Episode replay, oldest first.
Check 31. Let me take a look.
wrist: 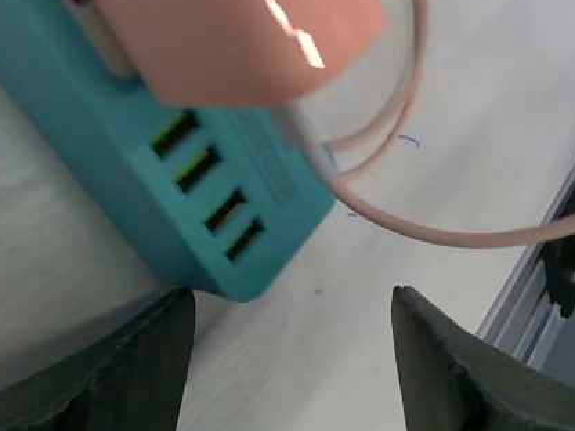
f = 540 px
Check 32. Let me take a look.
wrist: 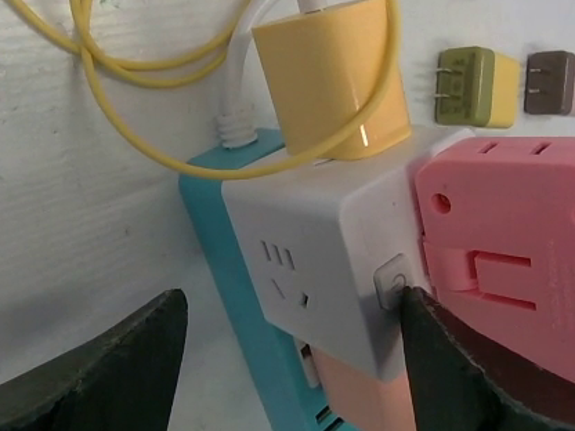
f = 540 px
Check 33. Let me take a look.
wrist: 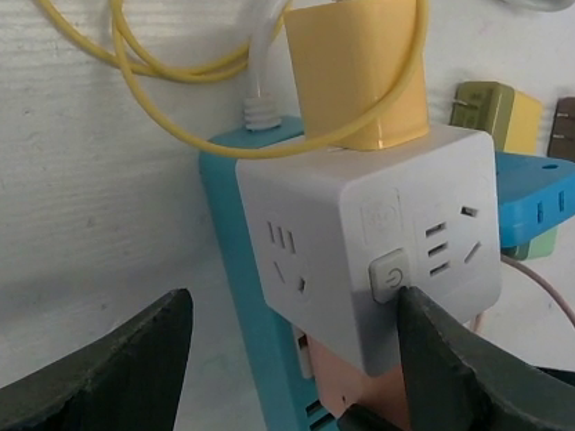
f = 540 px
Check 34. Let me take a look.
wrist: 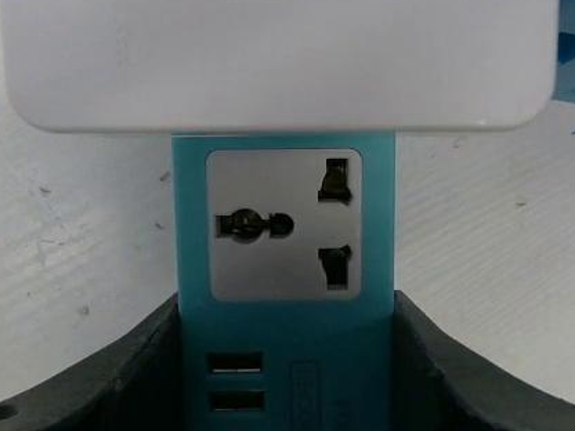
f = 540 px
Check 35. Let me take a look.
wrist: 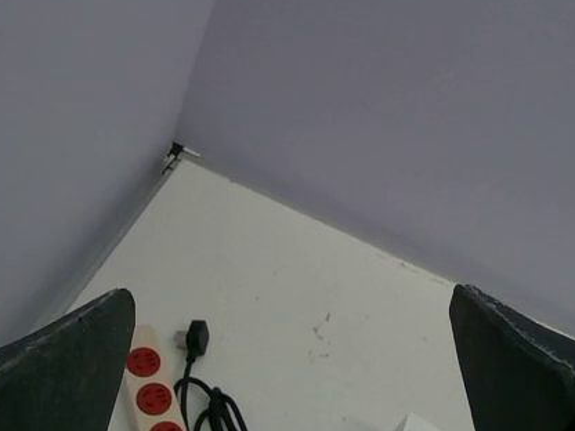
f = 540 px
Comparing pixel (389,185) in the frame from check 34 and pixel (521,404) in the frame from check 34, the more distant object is pixel (389,185) in the frame from check 34.
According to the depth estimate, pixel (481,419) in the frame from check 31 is 0.075 m from the camera.
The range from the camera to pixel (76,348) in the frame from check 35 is 0.115 m.
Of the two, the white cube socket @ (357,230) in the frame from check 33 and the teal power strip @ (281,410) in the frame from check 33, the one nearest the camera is the white cube socket.
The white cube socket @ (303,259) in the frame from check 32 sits 0.148 m from the camera.
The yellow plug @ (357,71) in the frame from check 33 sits 0.141 m from the camera.
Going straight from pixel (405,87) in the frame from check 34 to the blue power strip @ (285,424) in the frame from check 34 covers 0.084 m.
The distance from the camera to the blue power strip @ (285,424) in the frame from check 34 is 0.122 m.
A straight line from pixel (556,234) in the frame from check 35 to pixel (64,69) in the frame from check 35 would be 0.791 m long.
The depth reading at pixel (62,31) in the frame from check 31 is 0.094 m.
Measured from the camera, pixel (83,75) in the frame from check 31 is 0.097 m away.
